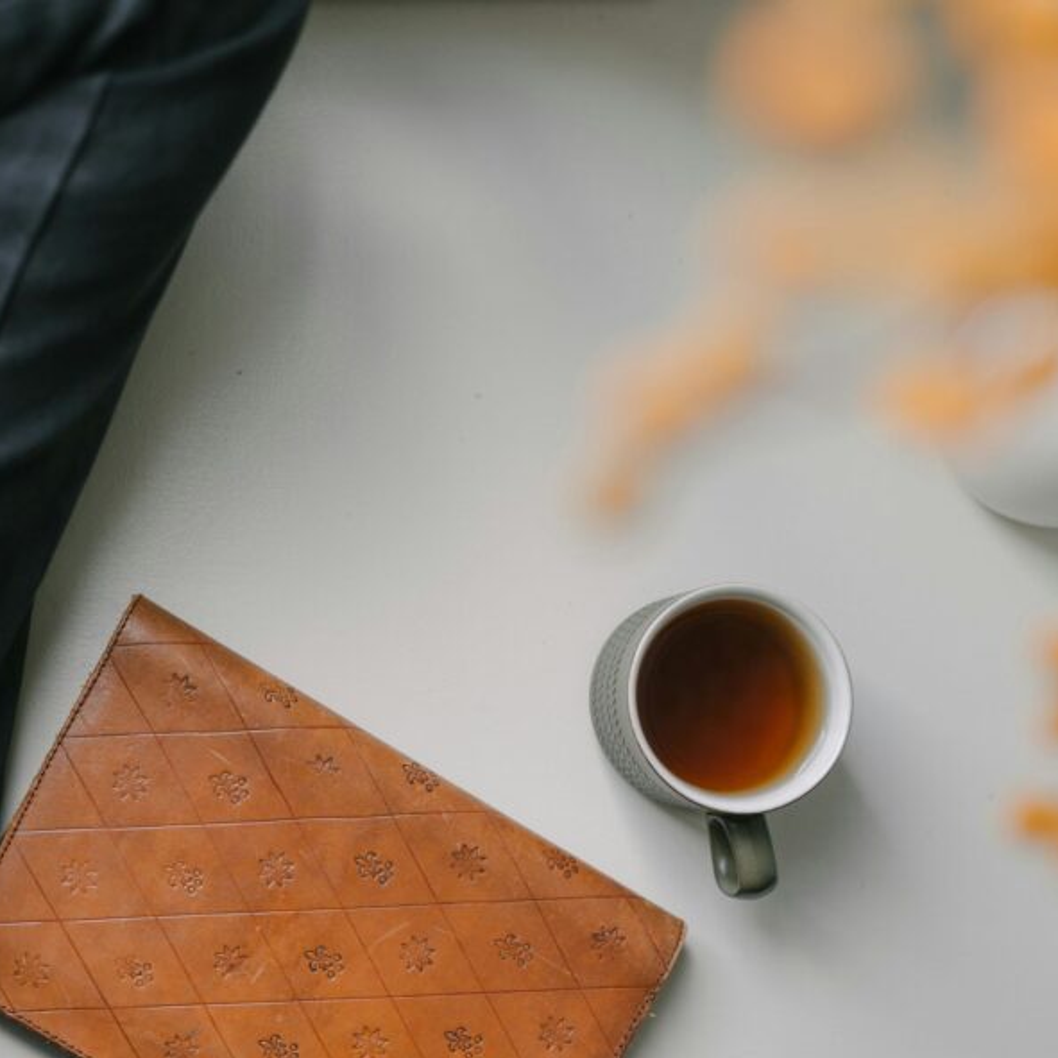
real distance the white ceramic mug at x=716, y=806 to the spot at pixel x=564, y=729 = 8.8 centimeters
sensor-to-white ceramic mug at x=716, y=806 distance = 72.6 centimeters
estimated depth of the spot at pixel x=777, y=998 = 79.4 centimeters
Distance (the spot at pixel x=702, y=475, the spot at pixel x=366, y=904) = 20.5 centimeters
